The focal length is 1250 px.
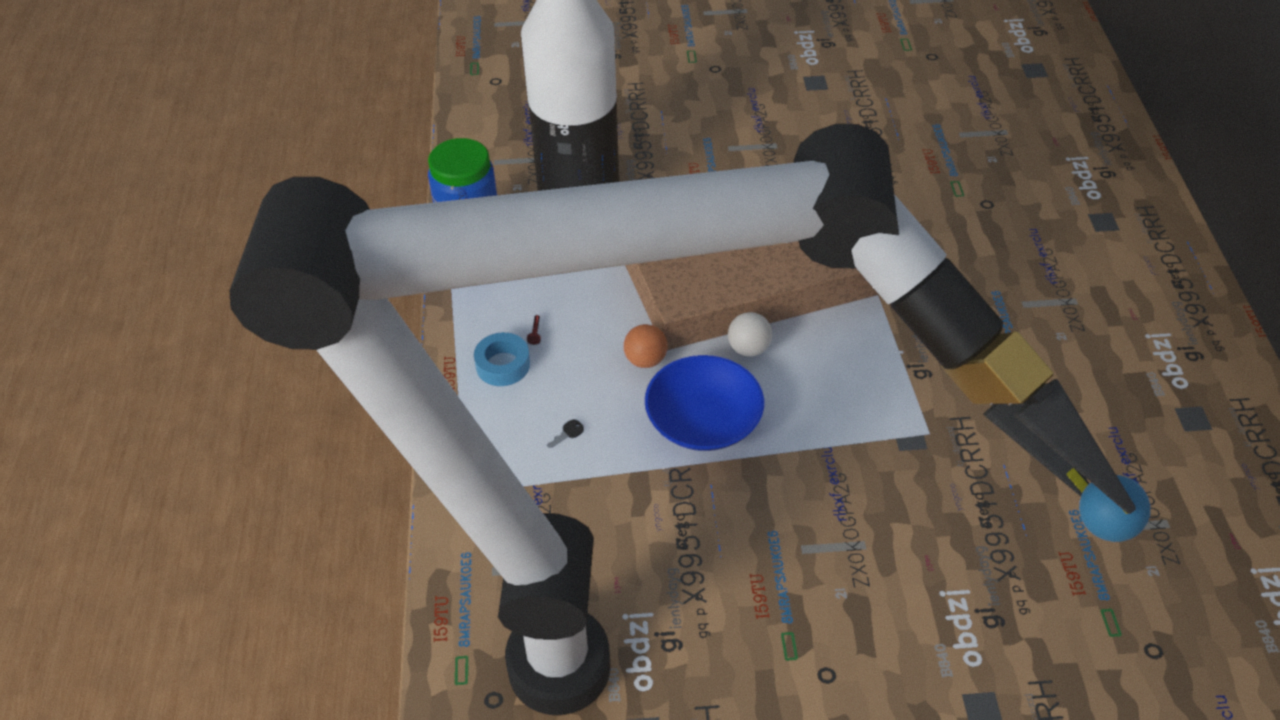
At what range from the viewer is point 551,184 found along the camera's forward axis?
4.214ft

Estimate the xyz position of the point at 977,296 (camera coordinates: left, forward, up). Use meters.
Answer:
(-0.212, 0.783, 0.040)

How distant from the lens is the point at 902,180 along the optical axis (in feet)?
4.556

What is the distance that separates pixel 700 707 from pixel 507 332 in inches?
16.63

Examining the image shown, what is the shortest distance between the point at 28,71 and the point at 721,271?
2422 mm

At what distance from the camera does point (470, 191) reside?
3.985 feet

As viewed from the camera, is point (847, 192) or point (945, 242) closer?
point (847, 192)

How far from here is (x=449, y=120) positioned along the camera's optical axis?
1.468m

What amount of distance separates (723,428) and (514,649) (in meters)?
0.300

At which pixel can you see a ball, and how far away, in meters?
(1112, 515), 0.781 meters

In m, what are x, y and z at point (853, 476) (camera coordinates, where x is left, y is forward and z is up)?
(-0.193, 1.130, -0.106)

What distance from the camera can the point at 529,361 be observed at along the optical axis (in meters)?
1.215

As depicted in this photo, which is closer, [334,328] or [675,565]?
[334,328]

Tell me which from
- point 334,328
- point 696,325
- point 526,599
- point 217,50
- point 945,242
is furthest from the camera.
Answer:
point 217,50

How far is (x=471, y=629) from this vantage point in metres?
1.036

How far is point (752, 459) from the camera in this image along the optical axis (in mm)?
1144

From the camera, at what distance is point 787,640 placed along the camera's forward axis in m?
1.025

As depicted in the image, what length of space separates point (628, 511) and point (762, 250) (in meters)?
0.318
